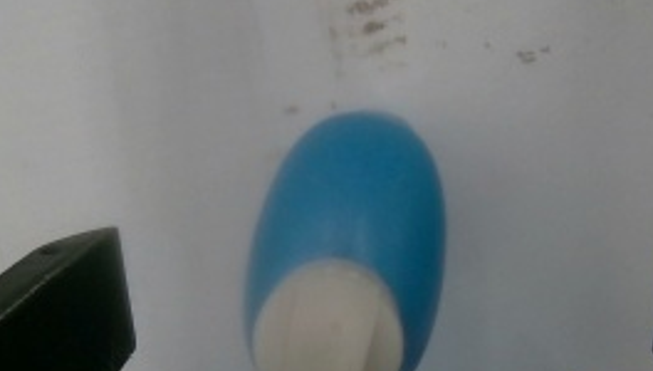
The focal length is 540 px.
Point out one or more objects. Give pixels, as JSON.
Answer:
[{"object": "bottle", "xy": [352, 238]}]

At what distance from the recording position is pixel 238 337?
1.037 feet

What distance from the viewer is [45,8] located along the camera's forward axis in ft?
0.987

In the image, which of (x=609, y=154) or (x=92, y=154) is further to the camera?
(x=92, y=154)

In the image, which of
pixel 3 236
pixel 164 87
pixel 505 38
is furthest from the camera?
pixel 3 236

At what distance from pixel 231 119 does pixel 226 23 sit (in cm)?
5.0

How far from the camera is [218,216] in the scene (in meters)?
0.307

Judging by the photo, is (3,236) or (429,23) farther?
(3,236)

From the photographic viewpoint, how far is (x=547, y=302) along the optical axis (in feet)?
0.961

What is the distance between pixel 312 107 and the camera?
0.292m

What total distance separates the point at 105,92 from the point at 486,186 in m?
0.215

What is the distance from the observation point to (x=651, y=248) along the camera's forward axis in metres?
0.283

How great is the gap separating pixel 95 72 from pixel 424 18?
0.591ft

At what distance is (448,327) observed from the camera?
301 mm

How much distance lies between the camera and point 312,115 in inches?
11.52

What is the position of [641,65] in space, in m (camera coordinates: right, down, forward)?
(0.160, -0.060, 0.272)

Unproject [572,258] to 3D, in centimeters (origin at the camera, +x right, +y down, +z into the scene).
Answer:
(13.5, 4.0, 28.8)

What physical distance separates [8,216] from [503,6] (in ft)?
0.991
